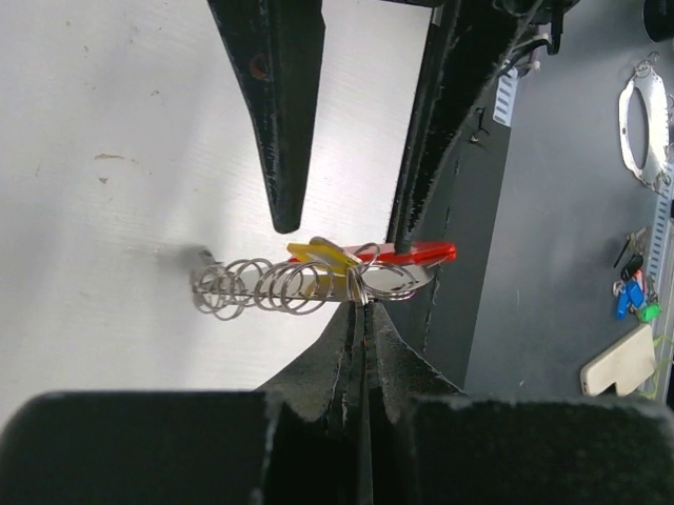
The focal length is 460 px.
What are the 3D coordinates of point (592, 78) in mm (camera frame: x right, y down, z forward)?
(332, -227, 569)

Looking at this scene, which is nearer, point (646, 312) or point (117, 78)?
point (117, 78)

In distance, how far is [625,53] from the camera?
1.977 feet

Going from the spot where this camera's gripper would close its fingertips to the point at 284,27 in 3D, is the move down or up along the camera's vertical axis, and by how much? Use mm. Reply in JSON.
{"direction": "up", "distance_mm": 73}

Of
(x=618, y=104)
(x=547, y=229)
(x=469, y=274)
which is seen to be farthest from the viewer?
(x=618, y=104)

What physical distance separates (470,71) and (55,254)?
11.90 inches

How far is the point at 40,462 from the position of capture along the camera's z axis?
32mm

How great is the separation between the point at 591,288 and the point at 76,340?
586 millimetres

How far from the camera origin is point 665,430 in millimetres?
30

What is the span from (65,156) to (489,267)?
1.316 ft

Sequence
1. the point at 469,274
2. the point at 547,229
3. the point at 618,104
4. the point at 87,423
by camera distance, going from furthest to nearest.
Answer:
the point at 618,104
the point at 547,229
the point at 469,274
the point at 87,423

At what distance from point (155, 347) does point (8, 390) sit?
8.7 cm

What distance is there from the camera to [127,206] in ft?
1.078

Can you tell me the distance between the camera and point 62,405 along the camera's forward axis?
0.035 m

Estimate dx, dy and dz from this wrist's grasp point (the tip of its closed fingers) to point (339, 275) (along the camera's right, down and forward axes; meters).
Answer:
(-0.008, -0.011, 0.027)

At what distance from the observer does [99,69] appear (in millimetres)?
317

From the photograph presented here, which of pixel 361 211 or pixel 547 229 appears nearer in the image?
pixel 361 211

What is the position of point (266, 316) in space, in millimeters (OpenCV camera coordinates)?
(-56, 52, 378)

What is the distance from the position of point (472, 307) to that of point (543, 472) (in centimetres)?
47.9

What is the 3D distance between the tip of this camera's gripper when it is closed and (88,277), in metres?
0.246

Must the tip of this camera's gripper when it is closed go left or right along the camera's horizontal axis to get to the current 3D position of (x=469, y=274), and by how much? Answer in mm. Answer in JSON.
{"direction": "right", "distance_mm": 133}

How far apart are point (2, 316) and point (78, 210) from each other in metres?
0.079

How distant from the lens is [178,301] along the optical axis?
0.347m

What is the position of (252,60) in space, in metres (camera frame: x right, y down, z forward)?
(-0.020, -0.045, 0.110)

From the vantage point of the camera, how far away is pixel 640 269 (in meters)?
0.648

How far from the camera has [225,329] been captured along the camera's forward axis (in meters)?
0.363

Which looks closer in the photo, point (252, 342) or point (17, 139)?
point (17, 139)
